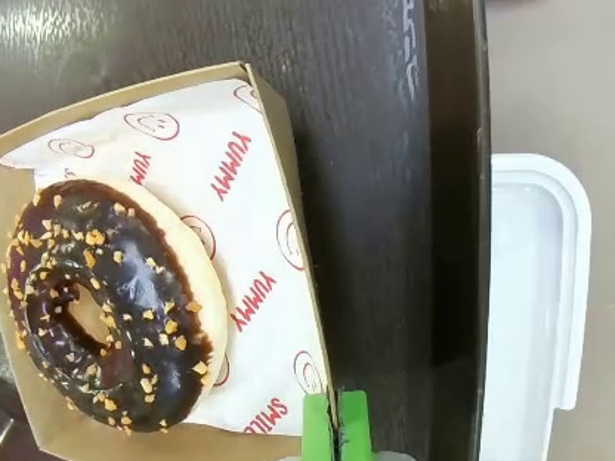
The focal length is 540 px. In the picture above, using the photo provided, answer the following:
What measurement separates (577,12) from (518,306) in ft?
0.694

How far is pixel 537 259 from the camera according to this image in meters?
0.346

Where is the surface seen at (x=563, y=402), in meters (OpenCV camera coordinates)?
(0.182, 0.121, 0.336)

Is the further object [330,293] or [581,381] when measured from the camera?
[581,381]

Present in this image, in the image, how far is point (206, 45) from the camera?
0.175 meters

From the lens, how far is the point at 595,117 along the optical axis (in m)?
0.323

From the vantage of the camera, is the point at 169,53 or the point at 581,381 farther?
the point at 581,381

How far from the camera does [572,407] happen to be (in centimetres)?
33.5

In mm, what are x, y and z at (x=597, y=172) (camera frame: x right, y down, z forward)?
(198, -42, 328)

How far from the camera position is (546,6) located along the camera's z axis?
1.042 feet

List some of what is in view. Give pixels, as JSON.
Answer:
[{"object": "brown cardboard tray", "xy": [280, 197]}]

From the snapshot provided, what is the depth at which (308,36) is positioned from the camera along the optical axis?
0.164 m

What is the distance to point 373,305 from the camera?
0.576 feet

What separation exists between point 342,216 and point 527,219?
0.720ft

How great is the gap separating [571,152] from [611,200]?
0.144ft

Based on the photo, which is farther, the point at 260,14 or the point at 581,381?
the point at 581,381

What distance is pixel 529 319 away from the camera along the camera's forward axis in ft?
1.170

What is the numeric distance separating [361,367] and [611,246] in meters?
0.251
